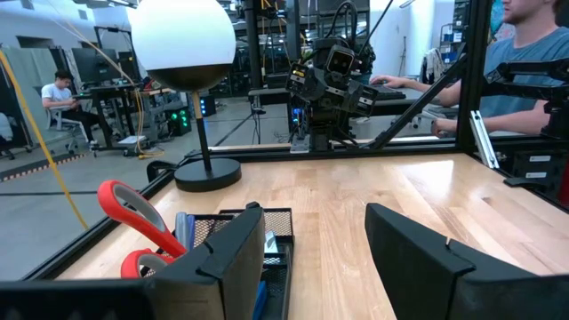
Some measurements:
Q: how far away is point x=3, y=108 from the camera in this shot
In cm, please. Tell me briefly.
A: Approximately 437 centimeters.
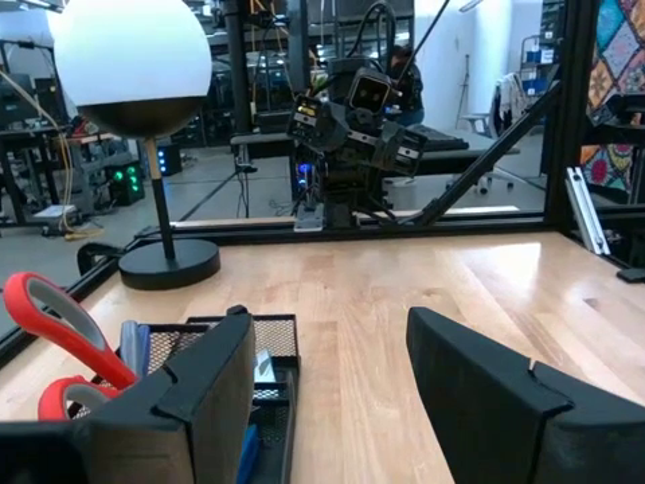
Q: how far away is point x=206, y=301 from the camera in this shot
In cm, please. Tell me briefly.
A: Approximately 55 centimeters.
